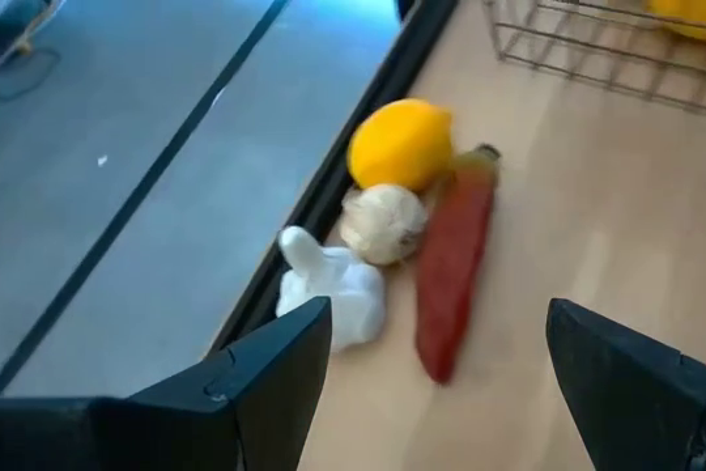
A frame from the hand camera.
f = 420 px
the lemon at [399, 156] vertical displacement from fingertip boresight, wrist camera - Up: 2 cm.
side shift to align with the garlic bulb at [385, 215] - Left: 2 cm.
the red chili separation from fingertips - 11 cm.
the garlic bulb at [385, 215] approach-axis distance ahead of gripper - 12 cm.
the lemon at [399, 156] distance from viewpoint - 24 cm.
